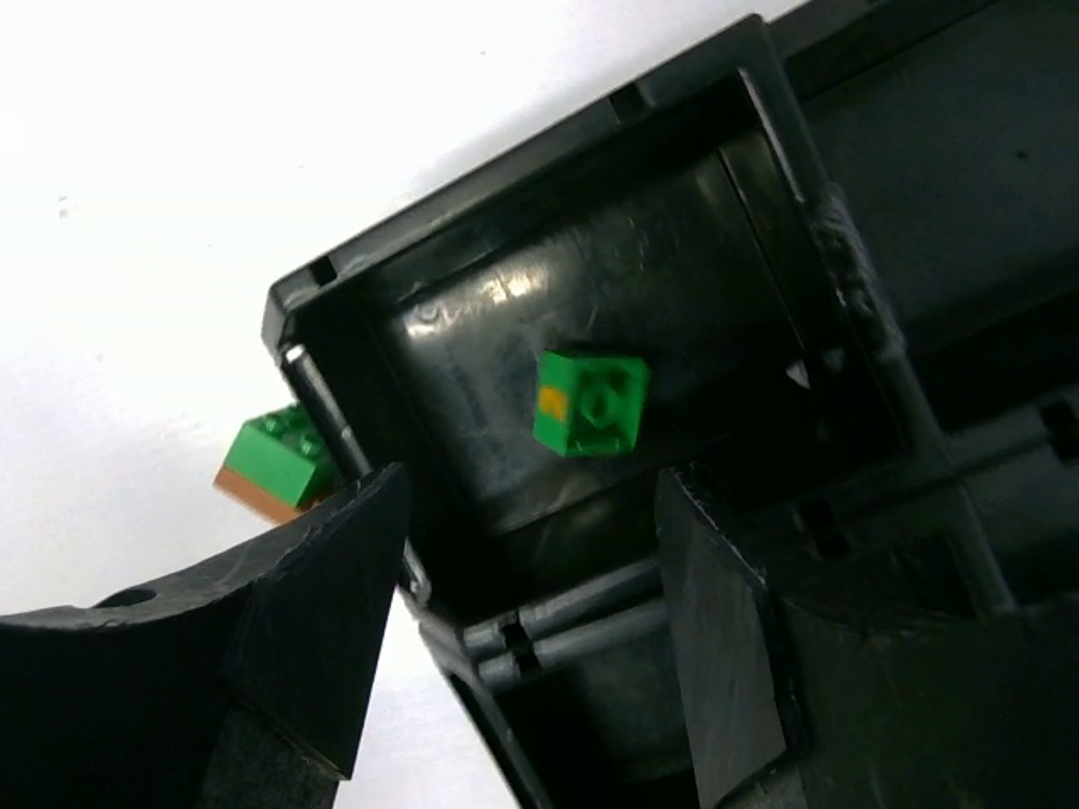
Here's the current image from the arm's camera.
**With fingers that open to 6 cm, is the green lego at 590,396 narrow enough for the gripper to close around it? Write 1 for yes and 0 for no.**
1

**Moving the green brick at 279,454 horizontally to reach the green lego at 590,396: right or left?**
right

